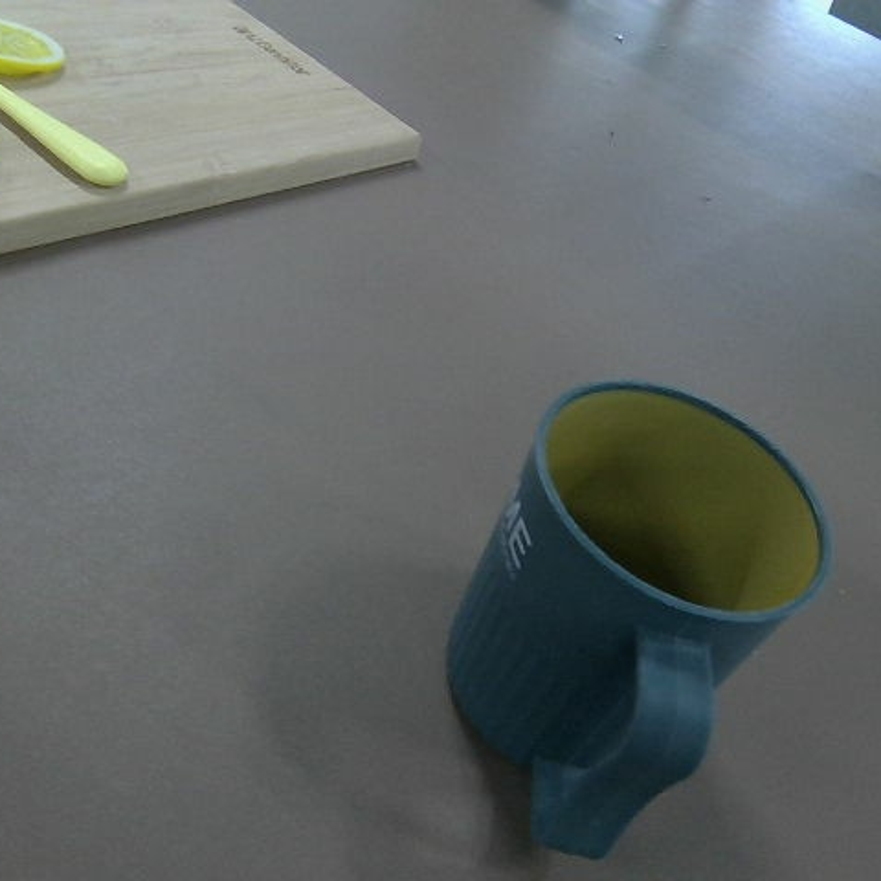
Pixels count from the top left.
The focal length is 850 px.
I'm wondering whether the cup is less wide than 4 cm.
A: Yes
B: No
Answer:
B: No
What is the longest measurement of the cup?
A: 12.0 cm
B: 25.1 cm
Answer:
A: 12.0 cm
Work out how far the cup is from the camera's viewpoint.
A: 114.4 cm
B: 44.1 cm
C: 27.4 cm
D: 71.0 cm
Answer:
C: 27.4 cm
